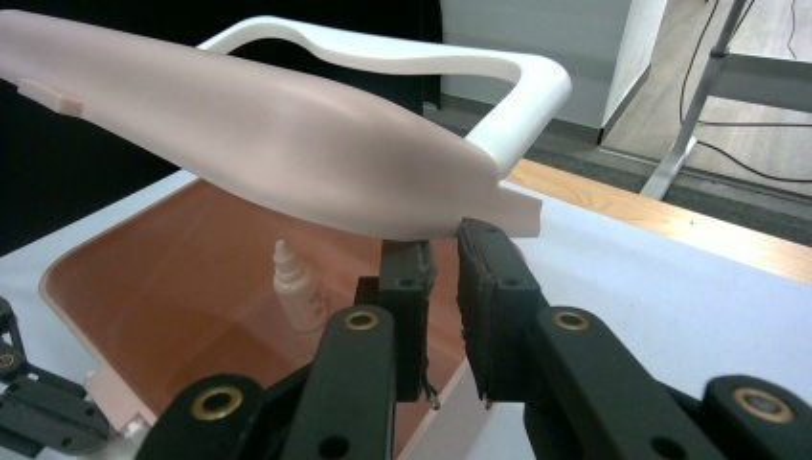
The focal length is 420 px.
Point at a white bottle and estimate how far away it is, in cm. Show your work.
Location: (297, 290)
Edge pixels: (278, 294), (312, 277)
Apparent size = sqrt((312 - 278)^2 + (294 - 277)^2) = 38 px
True size: about 2.7 cm
Depth = focal length * true size / apparent size = 420 * 2.7 / 38 = 29.8 cm
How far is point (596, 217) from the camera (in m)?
0.408
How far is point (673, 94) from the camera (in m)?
1.944
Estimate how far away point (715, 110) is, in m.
1.797
